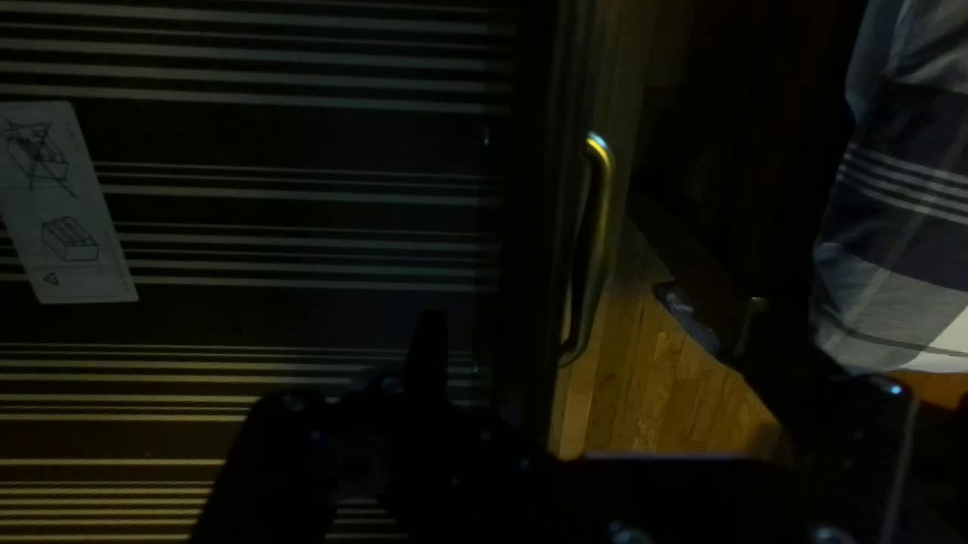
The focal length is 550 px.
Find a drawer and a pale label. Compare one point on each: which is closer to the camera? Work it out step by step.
Drawer: pixel (302, 317), depth ~ 28.4 cm
Pale label: pixel (69, 204), depth ~ 25.2 cm
Compare the depths: 25.2 < 28.4
Closer: pale label
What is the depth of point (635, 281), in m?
1.20
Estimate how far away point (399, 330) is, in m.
0.29
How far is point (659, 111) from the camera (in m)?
1.04
